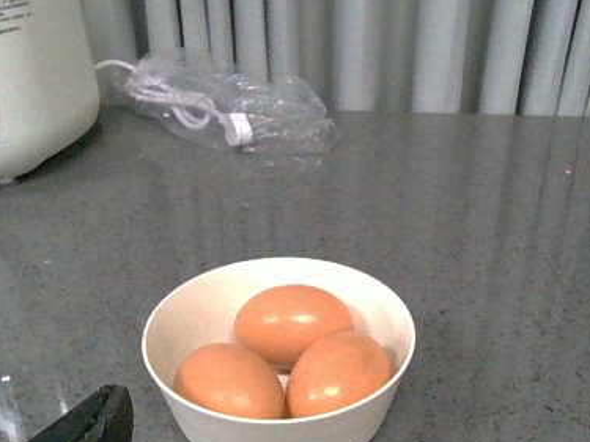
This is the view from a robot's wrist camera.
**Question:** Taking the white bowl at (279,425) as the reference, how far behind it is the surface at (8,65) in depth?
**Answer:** Approx. 26 cm

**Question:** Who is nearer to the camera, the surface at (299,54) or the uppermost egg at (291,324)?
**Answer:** The uppermost egg at (291,324)

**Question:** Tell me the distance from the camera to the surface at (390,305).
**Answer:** Approx. 29 cm

